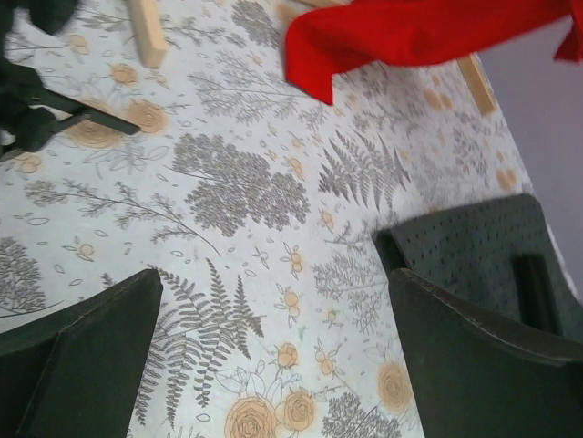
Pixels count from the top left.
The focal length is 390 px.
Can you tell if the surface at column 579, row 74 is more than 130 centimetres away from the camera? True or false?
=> False
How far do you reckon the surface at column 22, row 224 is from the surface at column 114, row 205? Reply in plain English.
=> Measured point to point, the surface at column 22, row 224 and the surface at column 114, row 205 are 5.4 centimetres apart.
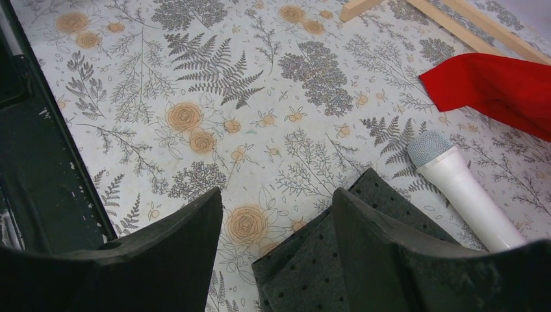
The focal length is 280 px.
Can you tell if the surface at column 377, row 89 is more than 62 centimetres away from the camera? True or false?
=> False
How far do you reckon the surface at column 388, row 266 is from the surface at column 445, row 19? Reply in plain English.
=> Measured point to point, the surface at column 388, row 266 and the surface at column 445, row 19 are 50.7 centimetres apart.
